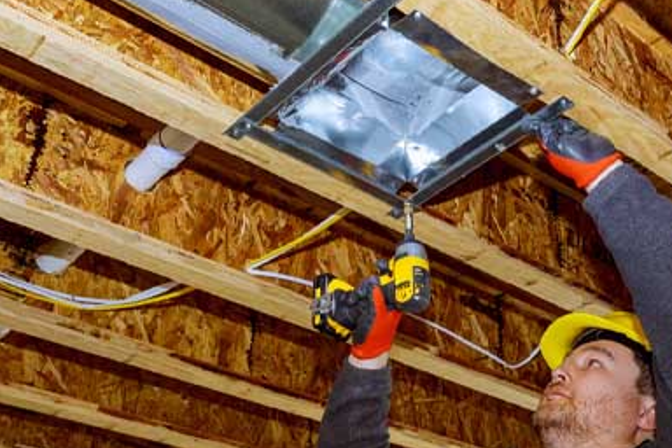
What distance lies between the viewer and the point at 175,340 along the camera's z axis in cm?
242

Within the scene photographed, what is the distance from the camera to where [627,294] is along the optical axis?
92.9 inches

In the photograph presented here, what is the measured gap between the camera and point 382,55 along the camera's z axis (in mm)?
1523

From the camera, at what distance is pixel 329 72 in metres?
1.53

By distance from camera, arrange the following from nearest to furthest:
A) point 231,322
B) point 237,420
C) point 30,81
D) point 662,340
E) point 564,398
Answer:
point 662,340, point 564,398, point 30,81, point 231,322, point 237,420

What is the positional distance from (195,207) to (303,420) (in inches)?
57.0

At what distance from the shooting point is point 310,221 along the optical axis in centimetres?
235

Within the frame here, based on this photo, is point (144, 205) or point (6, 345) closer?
point (144, 205)

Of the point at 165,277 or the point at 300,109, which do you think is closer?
the point at 300,109

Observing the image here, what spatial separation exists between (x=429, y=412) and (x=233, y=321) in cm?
82

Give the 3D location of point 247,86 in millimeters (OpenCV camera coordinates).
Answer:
(-169, -264, 1708)

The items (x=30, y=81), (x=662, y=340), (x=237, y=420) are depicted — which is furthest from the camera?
(x=237, y=420)

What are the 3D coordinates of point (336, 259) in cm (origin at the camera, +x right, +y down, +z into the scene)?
(0, 10, 234)

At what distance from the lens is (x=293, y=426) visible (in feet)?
10.7

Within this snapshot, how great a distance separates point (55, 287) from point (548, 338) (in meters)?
1.28

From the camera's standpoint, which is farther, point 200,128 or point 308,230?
point 308,230

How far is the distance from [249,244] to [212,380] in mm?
538

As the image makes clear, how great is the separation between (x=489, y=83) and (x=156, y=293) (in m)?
1.16

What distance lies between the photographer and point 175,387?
300 cm

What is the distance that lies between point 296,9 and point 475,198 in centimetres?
81

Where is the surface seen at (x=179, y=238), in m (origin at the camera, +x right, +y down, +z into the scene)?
(-0.36, 0.03, 2.01)

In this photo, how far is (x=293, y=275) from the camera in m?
2.21

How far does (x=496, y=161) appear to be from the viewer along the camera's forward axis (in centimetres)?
225
